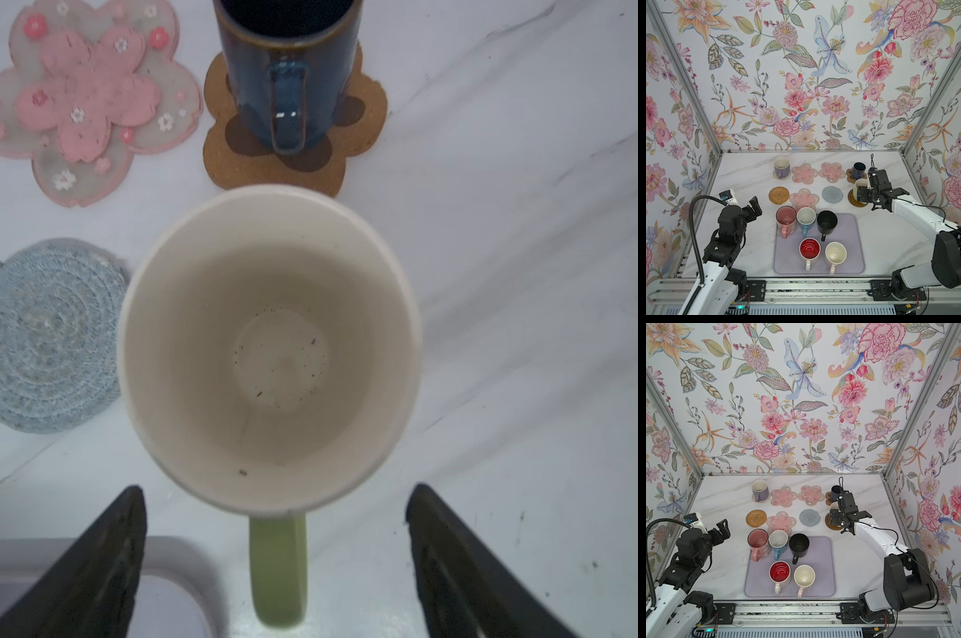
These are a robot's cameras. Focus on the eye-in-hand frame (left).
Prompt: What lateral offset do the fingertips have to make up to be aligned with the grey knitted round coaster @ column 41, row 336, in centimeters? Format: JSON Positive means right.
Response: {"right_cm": -13.4}

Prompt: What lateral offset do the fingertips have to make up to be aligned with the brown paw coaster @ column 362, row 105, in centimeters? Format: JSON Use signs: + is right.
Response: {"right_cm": 5.9}

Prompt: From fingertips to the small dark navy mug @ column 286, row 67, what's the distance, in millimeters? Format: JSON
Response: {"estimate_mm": 149}

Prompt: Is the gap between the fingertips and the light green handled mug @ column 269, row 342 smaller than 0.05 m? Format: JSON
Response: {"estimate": false}

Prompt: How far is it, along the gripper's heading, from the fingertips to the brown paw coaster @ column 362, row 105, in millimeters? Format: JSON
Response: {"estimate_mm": 189}

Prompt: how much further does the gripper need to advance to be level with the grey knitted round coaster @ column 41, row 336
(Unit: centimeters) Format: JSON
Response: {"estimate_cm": 11.9}

